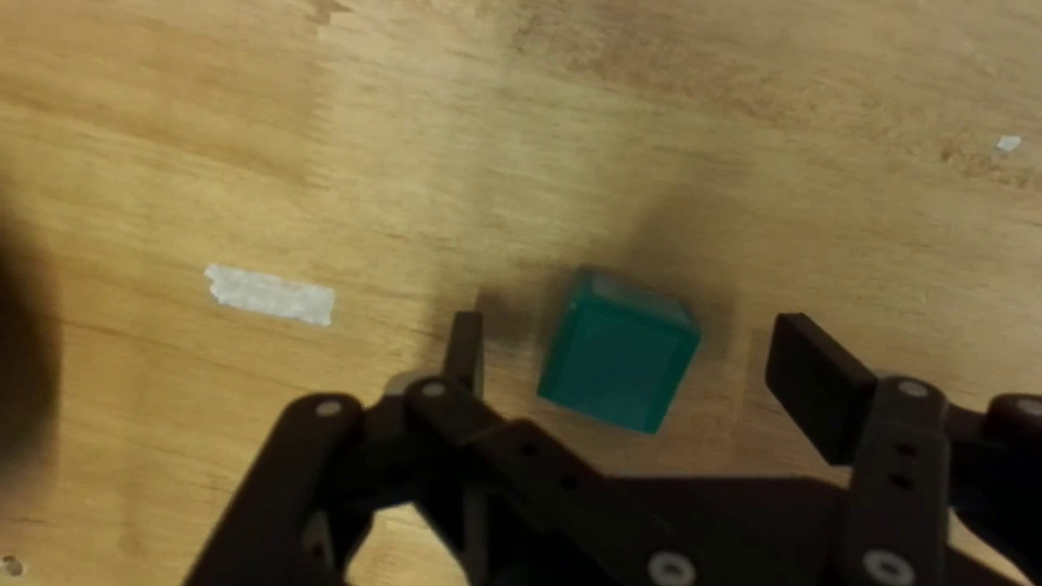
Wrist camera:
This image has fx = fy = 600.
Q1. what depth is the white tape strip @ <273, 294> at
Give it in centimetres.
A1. 18.6 cm

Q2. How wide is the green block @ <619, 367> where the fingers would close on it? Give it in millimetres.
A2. 35 mm

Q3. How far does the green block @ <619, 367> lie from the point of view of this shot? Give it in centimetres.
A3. 15.5 cm

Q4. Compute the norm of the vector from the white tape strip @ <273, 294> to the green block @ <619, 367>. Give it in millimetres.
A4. 109 mm

